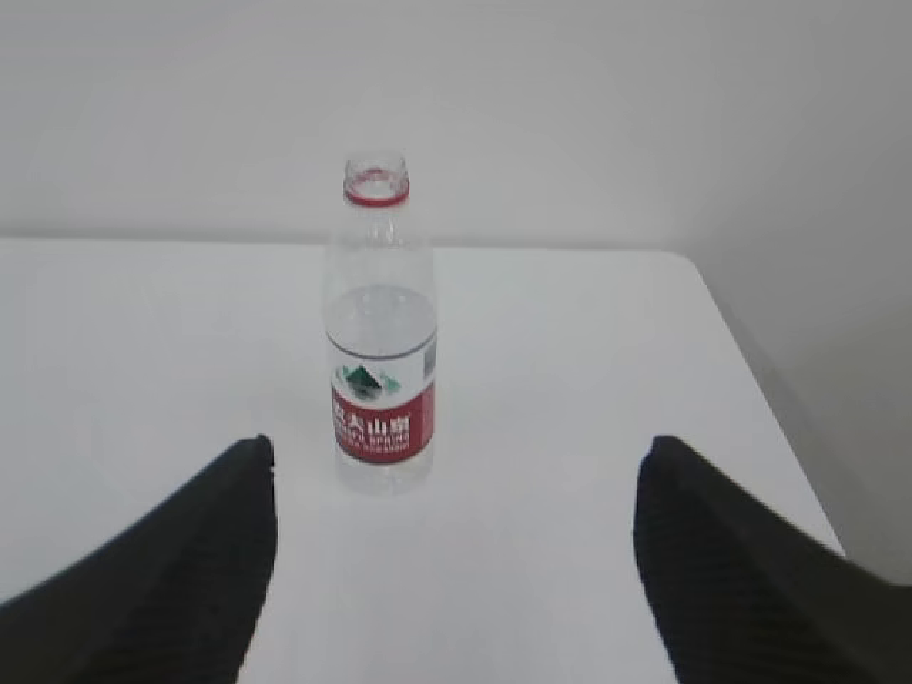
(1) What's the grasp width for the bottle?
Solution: 0.058 m
